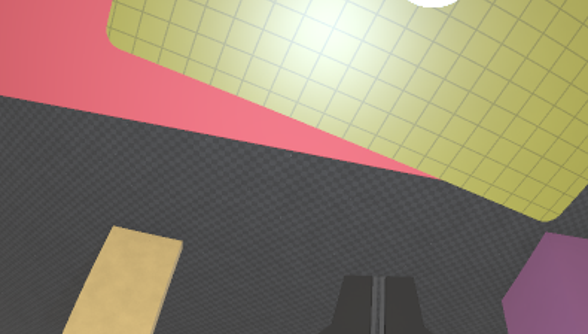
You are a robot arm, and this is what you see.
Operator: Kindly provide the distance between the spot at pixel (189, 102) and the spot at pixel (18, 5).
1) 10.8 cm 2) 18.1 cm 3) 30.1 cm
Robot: 2
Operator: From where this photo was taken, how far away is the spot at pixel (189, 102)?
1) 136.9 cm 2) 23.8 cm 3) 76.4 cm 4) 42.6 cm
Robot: 4
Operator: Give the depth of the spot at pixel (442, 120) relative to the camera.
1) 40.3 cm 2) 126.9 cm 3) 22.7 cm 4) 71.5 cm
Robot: 1
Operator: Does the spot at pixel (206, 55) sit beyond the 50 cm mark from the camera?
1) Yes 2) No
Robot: 2
